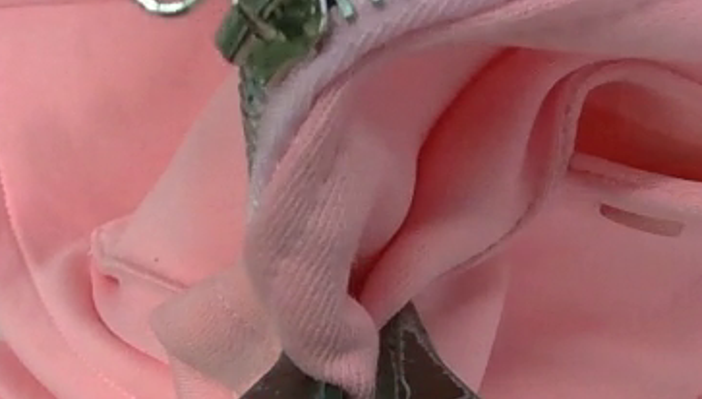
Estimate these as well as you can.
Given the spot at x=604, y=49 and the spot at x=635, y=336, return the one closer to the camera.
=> the spot at x=604, y=49
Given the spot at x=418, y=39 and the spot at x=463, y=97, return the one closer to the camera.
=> the spot at x=418, y=39
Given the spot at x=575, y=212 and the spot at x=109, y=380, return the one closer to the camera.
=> the spot at x=575, y=212
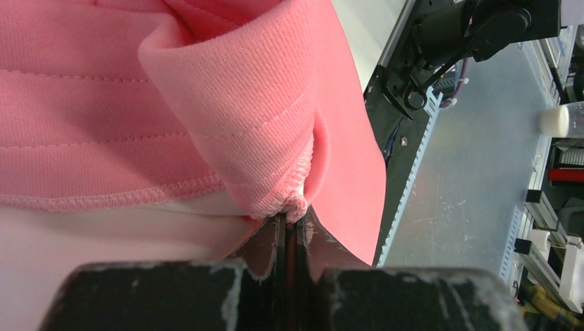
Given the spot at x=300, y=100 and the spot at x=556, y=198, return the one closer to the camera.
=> the spot at x=300, y=100
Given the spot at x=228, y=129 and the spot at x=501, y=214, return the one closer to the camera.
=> the spot at x=228, y=129
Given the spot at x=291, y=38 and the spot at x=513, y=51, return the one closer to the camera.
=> the spot at x=291, y=38
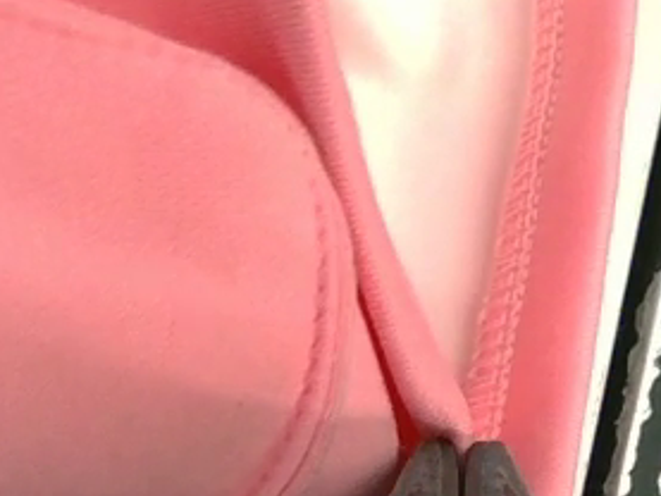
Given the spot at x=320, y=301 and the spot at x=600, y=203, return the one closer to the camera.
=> the spot at x=320, y=301
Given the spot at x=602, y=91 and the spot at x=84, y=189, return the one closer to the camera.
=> the spot at x=84, y=189
